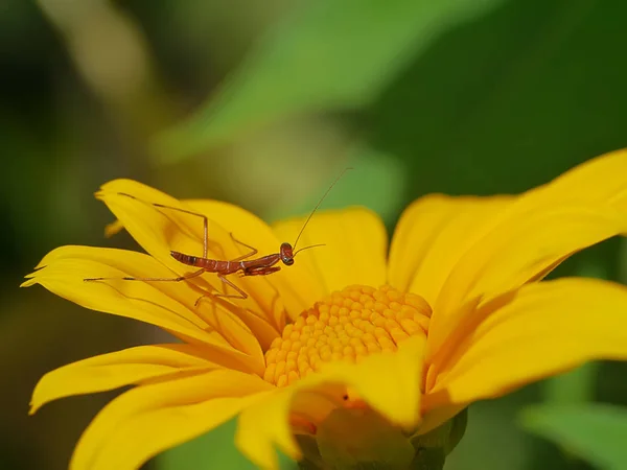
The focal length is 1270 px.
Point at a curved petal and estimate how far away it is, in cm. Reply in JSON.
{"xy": [147, 301], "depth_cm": 14.8}
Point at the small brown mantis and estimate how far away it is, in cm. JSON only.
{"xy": [230, 264], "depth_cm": 16.6}
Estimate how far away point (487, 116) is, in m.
0.211
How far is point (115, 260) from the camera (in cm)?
15.2
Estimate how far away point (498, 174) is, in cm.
20.8
